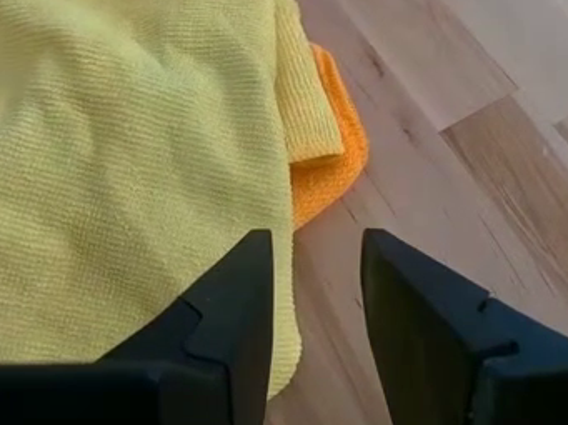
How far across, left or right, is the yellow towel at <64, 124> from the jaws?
Laterally, the yellow towel at <64, 124> lies away from the gripper tips by 81 mm to the left.

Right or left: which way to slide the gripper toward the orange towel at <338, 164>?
The lateral correction needed for the orange towel at <338, 164> is to the right.

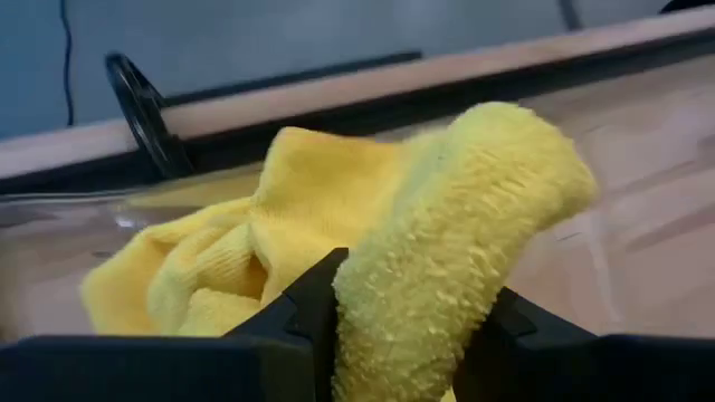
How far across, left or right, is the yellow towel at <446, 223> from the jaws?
Laterally, the yellow towel at <446, 223> lies away from the gripper tips by 6 mm to the right.

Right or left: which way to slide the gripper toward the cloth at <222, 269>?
The lateral correction needed for the cloth at <222, 269> is to the left.

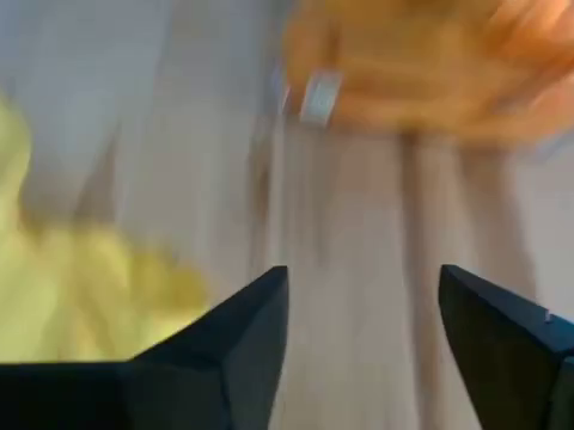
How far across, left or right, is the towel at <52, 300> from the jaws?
Laterally, the towel at <52, 300> lies away from the gripper tips by 154 mm to the left.

